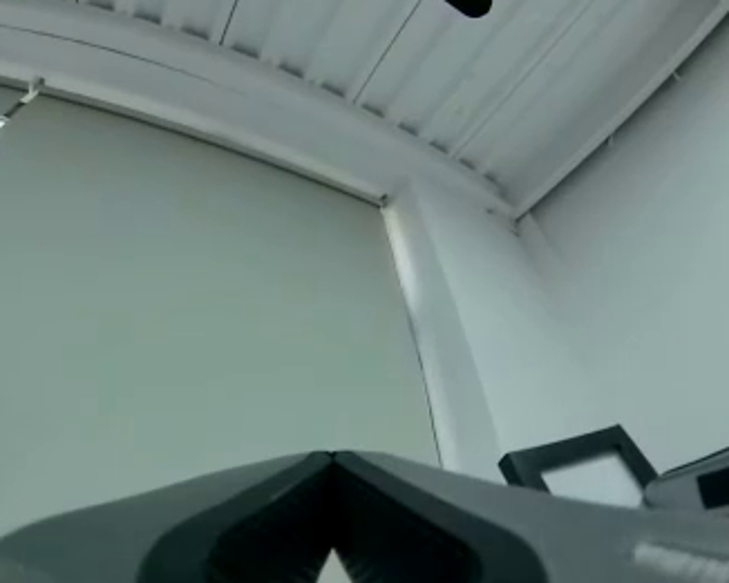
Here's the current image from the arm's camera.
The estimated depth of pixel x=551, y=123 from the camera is 1.81 meters.
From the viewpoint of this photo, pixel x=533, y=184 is 2.00 meters away.
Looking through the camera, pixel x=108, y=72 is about 0.99 meters away.
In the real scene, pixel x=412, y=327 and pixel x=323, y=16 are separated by 1.42 meters, point to point.
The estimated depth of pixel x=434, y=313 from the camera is 1.29 meters.
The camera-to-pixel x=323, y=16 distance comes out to 1.23 meters.
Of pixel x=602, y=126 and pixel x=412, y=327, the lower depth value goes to pixel x=412, y=327.
